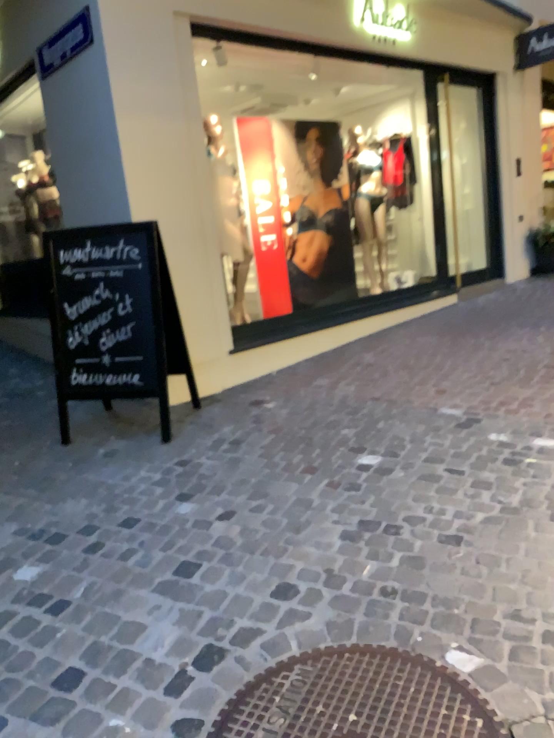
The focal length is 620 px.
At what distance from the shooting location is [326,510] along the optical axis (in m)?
2.55

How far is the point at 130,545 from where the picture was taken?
2.44 meters

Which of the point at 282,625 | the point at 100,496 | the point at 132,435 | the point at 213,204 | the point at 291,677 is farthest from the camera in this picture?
the point at 213,204

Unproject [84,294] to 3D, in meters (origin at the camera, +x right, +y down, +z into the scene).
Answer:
(-1.10, -0.38, 3.56)

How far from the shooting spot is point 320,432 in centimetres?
338

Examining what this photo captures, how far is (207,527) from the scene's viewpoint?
2.50 m

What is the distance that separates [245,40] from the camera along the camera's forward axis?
440cm

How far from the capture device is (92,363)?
11.8 feet

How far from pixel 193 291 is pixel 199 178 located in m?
0.76

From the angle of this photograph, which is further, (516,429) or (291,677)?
(516,429)

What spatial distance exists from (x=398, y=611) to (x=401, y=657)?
0.20 meters

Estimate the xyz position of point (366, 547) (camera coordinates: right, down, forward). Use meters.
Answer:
(0.33, 0.68, 2.25)

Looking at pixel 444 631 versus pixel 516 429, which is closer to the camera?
pixel 444 631

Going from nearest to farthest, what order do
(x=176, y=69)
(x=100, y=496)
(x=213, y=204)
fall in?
(x=100, y=496)
(x=176, y=69)
(x=213, y=204)

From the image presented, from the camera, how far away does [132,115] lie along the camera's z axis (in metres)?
3.89

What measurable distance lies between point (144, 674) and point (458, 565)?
3.48 ft

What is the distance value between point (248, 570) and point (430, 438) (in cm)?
134

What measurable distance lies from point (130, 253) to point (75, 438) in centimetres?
115

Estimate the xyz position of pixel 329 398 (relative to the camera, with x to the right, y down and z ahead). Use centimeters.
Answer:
(34, 24, 396)

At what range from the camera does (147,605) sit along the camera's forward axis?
2066 millimetres

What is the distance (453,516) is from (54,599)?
4.89 ft

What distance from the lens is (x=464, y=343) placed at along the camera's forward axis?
4.79m
